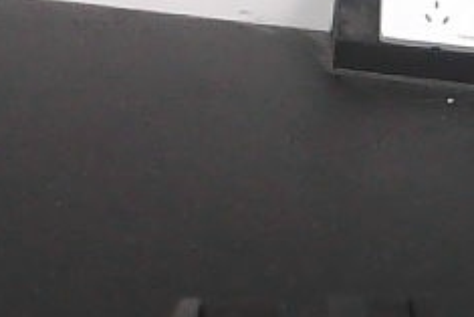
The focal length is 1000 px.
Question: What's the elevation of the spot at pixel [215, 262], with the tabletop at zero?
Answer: It's 0 mm up.

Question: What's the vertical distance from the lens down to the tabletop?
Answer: It's 247 mm up.

